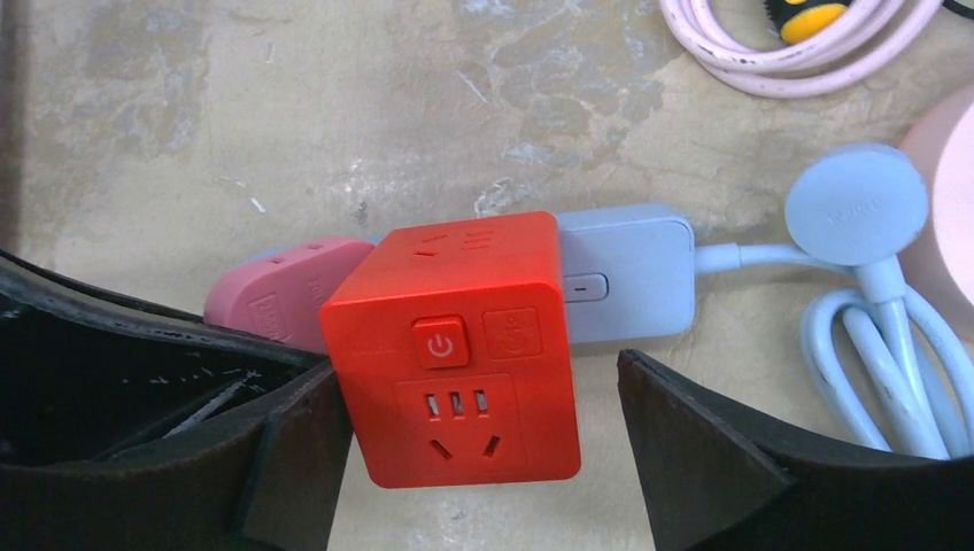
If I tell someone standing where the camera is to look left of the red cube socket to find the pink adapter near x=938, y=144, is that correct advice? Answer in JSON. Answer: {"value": "no"}
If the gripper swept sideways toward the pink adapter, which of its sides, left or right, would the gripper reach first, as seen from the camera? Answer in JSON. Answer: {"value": "left"}
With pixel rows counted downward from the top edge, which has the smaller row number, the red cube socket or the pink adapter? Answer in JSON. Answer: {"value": "the pink adapter"}
